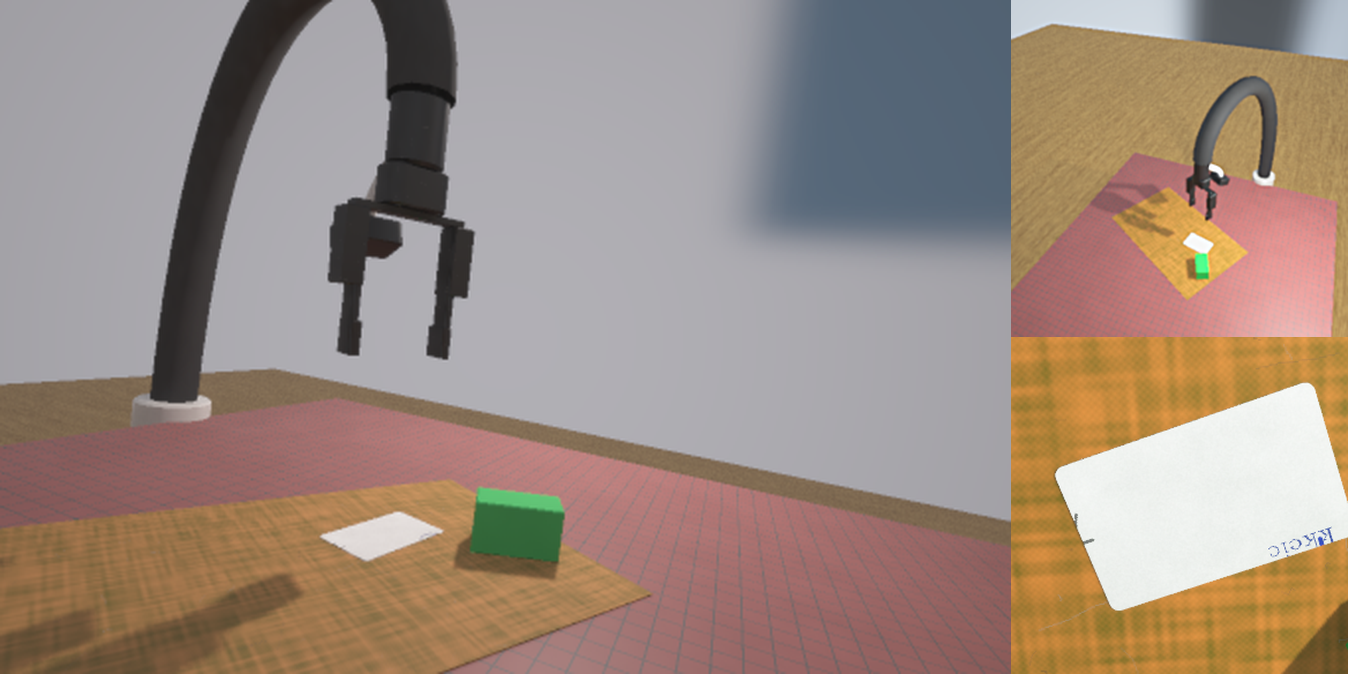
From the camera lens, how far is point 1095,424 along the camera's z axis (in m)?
0.233

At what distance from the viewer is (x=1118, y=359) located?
0.226m

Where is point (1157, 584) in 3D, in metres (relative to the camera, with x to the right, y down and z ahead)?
(-0.008, 0.027, 0.250)

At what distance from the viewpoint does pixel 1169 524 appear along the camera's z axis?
24.3 cm

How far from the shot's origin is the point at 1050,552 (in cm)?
24.7

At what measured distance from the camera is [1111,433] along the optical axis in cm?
23.4

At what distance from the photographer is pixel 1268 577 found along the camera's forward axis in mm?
251

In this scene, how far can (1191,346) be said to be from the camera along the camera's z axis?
225mm

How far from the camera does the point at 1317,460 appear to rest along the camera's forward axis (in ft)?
0.776

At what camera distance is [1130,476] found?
0.779 ft
